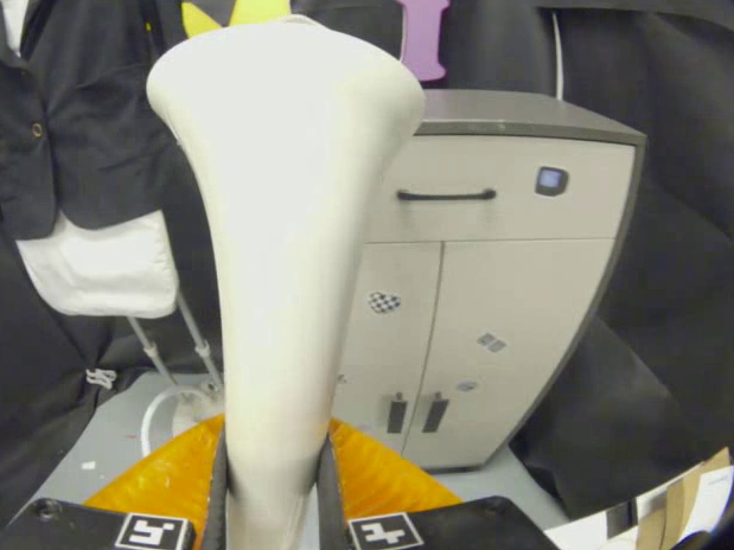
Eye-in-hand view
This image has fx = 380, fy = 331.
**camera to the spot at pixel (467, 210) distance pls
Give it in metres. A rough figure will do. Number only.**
0.11

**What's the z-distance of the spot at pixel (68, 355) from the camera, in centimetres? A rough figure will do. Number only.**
29

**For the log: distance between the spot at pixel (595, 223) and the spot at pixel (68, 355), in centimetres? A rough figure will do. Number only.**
43

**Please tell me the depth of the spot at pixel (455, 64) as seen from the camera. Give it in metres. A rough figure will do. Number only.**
0.27

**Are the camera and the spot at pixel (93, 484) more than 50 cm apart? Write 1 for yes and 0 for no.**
0

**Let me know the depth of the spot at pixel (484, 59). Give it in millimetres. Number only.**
271

